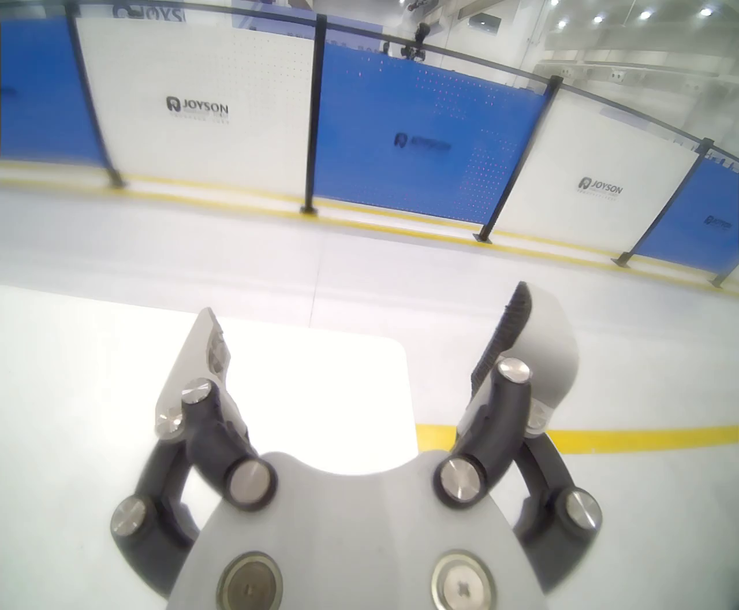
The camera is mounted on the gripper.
Question: Along the viewing direction, how far away is the point at [428, 165]?
Answer: ~1.94 metres.

Question: Along the viewing direction, how far away is the point at [454, 156]?
Answer: ~1.90 metres.

Question: Along the viewing direction, how far away is the point at [454, 147]?
Answer: ~1.85 metres.

Question: Along the viewing direction, how far away is the point at [389, 268]?
Answer: ~1.73 metres.

Question: Along the viewing direction, how far away is the point at [420, 258]?
Answer: ~1.86 metres.

Question: Along the viewing direction, how far away is the point at [391, 175]?
Answer: ~1.98 metres.

Question: Along the viewing direction, how far away is the point at [447, 237]?
Answer: ~2.11 metres.

